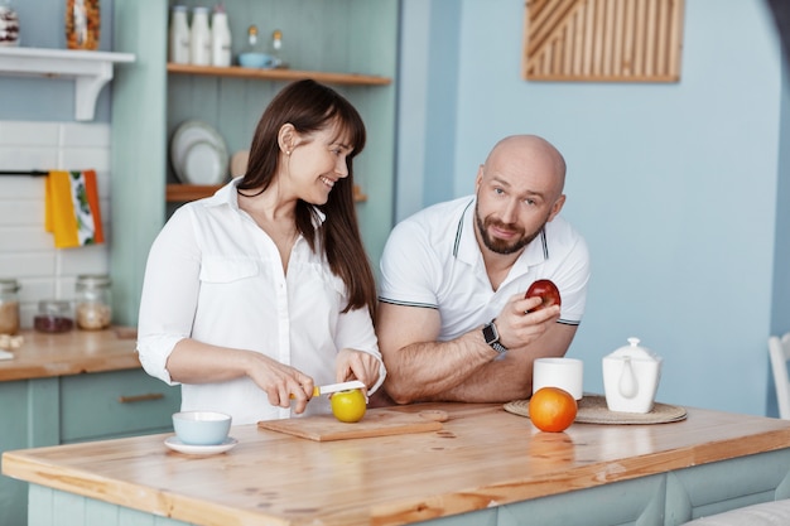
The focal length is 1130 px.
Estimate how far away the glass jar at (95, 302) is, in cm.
387.3
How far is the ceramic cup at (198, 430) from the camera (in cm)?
186.0
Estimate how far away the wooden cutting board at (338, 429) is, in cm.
213.5
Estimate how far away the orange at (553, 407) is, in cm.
218.6
